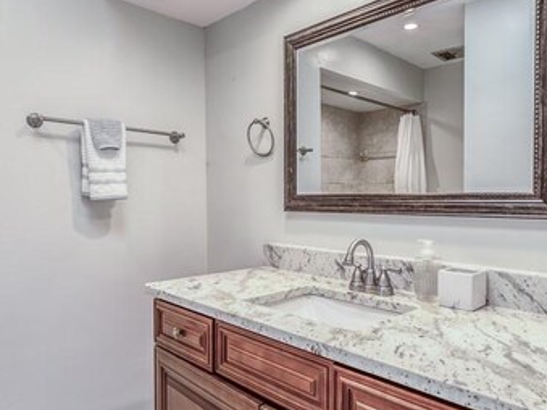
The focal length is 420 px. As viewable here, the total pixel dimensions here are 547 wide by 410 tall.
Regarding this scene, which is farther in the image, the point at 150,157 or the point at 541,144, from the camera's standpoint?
the point at 150,157

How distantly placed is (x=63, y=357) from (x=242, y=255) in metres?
0.89

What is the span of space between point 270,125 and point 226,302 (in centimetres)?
97

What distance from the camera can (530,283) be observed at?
1.11 metres

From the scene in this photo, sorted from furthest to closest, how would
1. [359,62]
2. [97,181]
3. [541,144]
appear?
[97,181]
[359,62]
[541,144]

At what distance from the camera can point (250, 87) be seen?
2.06 metres

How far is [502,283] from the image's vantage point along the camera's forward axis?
1165 millimetres

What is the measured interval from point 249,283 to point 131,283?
0.78 meters

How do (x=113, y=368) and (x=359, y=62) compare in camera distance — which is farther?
(x=113, y=368)

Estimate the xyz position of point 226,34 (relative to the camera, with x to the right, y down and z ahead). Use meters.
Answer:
(-0.23, -0.88, 2.20)

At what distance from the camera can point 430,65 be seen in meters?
1.35

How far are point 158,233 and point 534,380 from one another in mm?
1818

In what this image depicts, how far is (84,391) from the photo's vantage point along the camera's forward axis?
194cm

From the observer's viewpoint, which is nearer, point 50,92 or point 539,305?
point 539,305

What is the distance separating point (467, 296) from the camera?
1140 mm

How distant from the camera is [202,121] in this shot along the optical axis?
2332mm

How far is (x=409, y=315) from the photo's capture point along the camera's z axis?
1.12 metres

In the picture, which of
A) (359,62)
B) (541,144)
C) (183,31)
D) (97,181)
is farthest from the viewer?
(183,31)

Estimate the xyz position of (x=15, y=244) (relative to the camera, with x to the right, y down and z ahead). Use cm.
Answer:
(-102, 16, 176)

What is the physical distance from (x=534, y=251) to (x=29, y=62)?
1.99m

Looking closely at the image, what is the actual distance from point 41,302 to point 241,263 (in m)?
0.87

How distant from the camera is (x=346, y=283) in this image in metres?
1.58

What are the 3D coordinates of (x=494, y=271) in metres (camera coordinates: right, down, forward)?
(0.66, 0.20, 1.18)
